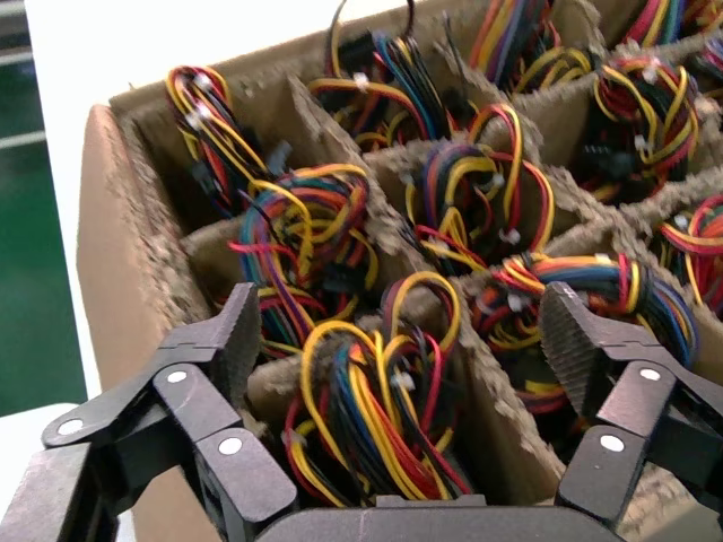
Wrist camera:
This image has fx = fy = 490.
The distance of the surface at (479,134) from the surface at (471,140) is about 0.6 centimeters.
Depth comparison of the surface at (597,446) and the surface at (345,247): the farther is the surface at (345,247).
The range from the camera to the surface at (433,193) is 21.2 centimeters.
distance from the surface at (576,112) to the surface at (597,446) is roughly 24.1 centimeters
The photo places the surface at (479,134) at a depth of 25.0 centimeters.
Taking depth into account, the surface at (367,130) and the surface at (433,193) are 8.5 centimeters apart.
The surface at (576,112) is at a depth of 27.4 centimeters.
